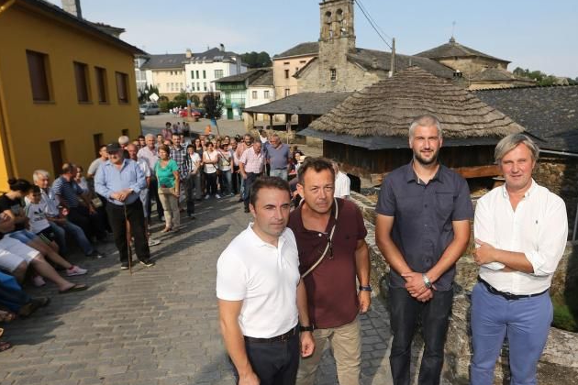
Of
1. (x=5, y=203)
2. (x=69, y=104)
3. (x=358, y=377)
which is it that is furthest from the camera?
(x=69, y=104)

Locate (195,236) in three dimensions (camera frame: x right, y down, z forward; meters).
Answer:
(-1.96, 0.96, 9.36)

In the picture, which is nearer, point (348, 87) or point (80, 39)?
point (80, 39)

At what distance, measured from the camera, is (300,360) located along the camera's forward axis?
2972 mm

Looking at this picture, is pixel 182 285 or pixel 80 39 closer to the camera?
pixel 182 285

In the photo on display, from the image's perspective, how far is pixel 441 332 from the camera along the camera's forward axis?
119 inches

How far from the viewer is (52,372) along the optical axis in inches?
169

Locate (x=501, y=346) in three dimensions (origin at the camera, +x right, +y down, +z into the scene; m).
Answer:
(1.61, 1.16, 2.94)

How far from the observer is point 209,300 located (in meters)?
5.98

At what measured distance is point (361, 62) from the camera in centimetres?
3211

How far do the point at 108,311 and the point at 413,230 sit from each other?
14.7 ft

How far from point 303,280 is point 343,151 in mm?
5561

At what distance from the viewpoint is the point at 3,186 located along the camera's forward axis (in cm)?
1156

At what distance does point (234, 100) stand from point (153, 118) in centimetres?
1234

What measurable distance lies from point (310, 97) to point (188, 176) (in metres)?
24.7

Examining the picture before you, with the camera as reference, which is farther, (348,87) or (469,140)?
(348,87)

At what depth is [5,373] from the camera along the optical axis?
4.30m

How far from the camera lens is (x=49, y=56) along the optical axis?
1383cm

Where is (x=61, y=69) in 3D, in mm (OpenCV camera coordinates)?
(-7134, -3891, 14577)

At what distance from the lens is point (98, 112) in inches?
677

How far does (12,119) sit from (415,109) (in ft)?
33.9

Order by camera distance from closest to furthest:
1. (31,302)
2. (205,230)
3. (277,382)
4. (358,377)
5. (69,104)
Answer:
(277,382)
(358,377)
(31,302)
(205,230)
(69,104)

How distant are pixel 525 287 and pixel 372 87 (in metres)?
5.94
